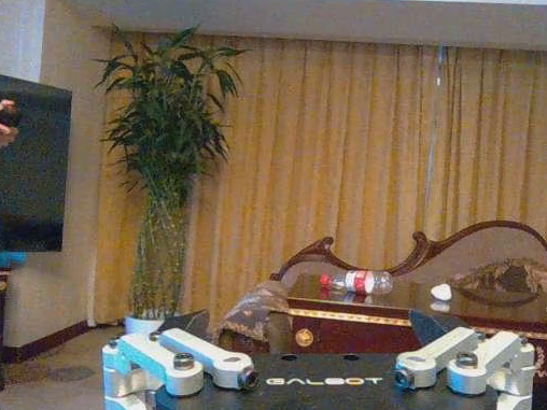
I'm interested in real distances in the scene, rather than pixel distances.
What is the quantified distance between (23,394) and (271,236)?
1802 mm

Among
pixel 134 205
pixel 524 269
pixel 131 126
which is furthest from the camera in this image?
pixel 134 205

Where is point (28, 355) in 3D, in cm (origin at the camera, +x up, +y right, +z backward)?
(-94.2, -152.7, -264.7)

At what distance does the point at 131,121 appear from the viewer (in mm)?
2554

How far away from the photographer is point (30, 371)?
8.094 ft

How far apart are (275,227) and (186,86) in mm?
1177

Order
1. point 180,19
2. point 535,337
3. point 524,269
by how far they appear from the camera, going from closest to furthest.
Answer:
point 535,337, point 524,269, point 180,19

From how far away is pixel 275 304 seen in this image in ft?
6.57

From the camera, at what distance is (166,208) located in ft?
8.46

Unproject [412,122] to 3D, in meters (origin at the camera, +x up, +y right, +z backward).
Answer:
(0.612, 1.032, -3.108)

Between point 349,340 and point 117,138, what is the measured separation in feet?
6.58

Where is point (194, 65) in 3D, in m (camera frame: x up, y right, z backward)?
(1.015, -0.571, -3.124)

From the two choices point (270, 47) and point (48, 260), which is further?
point (270, 47)

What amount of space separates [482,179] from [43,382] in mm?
3131

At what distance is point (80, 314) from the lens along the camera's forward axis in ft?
10.55

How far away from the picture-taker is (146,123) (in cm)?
250.7

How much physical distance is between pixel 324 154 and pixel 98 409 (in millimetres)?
2170

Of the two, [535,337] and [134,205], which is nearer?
[535,337]

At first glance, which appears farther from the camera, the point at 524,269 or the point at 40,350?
the point at 40,350

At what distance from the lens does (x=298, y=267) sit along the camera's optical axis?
8.559 ft

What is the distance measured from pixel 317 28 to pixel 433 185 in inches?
54.67

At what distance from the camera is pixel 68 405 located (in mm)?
2100

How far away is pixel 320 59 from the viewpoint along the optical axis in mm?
3215
